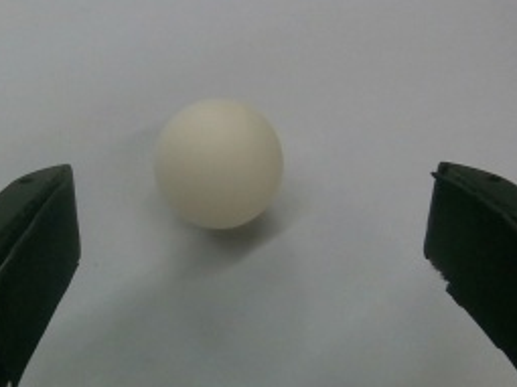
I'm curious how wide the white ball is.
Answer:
Approximately 3.7 cm
